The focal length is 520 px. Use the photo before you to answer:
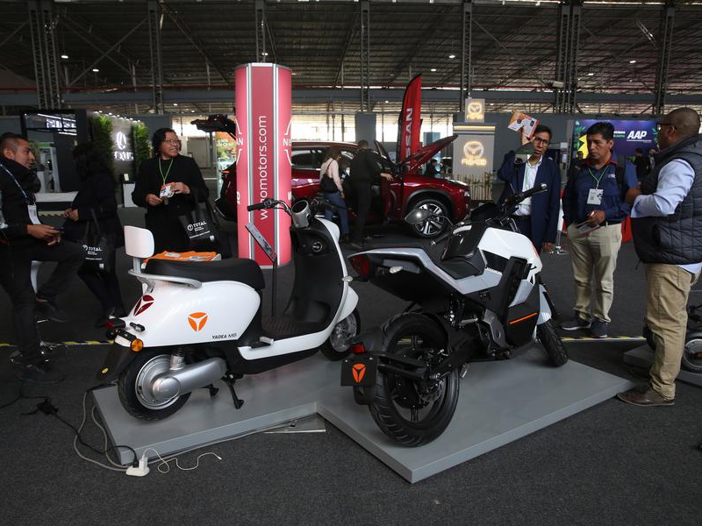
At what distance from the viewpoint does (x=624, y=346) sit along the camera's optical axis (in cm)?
364

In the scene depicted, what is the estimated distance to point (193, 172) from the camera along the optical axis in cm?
388

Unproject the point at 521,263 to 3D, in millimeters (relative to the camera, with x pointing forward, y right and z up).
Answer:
(2713, 892, -2)

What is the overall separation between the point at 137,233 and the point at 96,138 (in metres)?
12.2

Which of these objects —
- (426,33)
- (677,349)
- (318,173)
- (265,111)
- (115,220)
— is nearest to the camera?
(677,349)

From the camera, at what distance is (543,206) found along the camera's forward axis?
12.3ft

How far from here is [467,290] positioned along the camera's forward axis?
7.99 ft

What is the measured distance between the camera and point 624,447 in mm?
2335

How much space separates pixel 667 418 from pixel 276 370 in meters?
2.07

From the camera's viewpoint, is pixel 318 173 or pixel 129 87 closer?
pixel 318 173

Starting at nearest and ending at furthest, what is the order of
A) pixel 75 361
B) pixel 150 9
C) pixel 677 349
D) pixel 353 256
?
pixel 353 256 < pixel 677 349 < pixel 75 361 < pixel 150 9

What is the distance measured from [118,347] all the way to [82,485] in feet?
1.81

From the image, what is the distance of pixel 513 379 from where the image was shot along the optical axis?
2.93 m

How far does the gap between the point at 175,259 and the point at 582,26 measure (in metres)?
16.6

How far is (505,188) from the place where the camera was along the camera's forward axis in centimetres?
388

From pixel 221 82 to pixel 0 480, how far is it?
23664mm

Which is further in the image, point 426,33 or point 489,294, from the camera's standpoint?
point 426,33

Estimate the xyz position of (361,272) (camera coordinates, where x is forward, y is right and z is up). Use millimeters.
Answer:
(2241, 43, -40)

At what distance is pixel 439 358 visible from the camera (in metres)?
2.30

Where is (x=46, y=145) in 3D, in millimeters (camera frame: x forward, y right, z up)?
(14481, -8563, 3314)

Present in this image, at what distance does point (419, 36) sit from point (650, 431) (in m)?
17.0

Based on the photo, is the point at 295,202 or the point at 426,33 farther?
the point at 426,33

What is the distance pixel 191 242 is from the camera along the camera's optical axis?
366 centimetres
